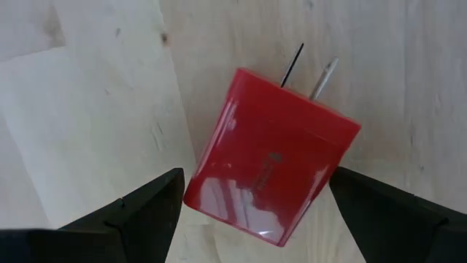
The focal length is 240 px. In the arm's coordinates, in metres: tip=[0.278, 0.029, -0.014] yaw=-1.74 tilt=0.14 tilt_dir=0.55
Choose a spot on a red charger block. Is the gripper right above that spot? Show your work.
Red charger block: pixel (282, 138)
Going straight down, the gripper lands at: (257, 175)
Offset right in the image ~ 0.008 m
Offset up in the image ~ 0.023 m
Image right, in the arm's axes = (cos(yaw), sin(yaw)) = (cos(-1.74), sin(-1.74)) = (-0.168, -0.986)
Image up, in the arm's axes = (-sin(yaw), cos(yaw)) = (0.986, -0.168)
Move = offset right * image right + offset up * image up = 0.008 * (-0.168, -0.986) + 0.023 * (0.986, -0.168) = (0.021, -0.012) m
New position = tip + move = (0.278, 0.029) + (0.021, -0.012) = (0.299, 0.017) m
Distance to move = sqrt(0.021**2 + (-0.012)**2) = 0.024 m
Lined up (within 0.02 m)? 0.024 >= 0.02, so no
